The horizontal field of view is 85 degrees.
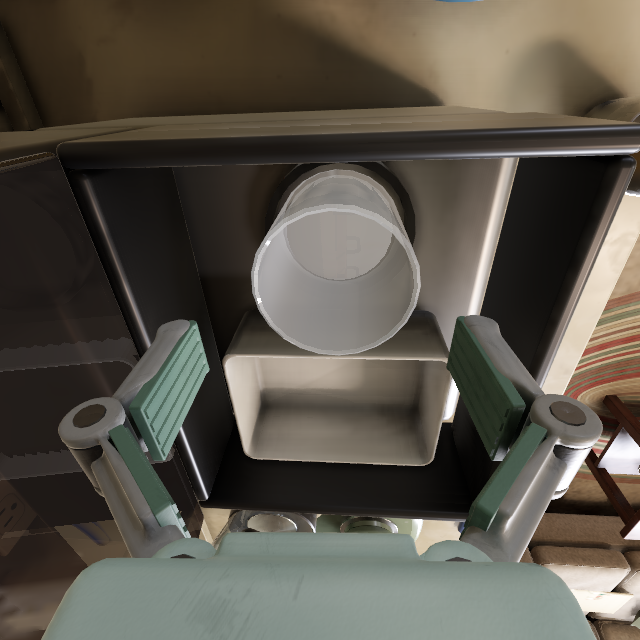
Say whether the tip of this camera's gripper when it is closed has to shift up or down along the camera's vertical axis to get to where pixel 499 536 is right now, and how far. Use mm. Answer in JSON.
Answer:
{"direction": "down", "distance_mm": 34}

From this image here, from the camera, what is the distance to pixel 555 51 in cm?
29.3

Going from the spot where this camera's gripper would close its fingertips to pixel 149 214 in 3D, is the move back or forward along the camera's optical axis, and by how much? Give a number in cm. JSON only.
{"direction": "forward", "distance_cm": 5.0}

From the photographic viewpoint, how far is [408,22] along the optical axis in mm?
289

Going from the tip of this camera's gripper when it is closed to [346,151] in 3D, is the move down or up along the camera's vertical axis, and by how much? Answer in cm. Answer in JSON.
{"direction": "up", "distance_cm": 7.1}

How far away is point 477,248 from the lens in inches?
9.30

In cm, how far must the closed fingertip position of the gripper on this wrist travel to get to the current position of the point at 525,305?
11.9

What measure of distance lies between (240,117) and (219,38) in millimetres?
112

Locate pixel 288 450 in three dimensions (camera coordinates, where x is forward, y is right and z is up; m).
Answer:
(0.287, -0.026, -0.108)

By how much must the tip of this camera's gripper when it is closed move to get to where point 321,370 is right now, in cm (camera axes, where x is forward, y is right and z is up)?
(16.6, -0.1, -3.5)

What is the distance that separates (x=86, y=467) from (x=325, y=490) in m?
0.217

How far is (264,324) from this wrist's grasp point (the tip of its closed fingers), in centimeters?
12.3

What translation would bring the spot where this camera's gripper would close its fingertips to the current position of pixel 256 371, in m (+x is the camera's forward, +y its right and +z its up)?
(0.168, -0.058, -0.036)

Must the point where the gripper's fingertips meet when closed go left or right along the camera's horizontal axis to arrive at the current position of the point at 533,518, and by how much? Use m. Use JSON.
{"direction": "right", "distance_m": 0.043}

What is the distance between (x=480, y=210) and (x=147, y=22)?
324mm

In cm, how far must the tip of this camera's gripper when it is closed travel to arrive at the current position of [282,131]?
8.8

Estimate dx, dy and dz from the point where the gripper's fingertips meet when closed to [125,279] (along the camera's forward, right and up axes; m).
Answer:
(0.031, -0.096, 0.028)

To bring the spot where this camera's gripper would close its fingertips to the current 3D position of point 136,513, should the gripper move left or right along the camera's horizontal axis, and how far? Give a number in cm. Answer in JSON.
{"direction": "left", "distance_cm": 3.9}

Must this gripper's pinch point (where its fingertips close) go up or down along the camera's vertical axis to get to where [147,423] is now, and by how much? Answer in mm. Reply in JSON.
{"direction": "down", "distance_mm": 20}

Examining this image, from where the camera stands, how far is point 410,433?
29.7 cm
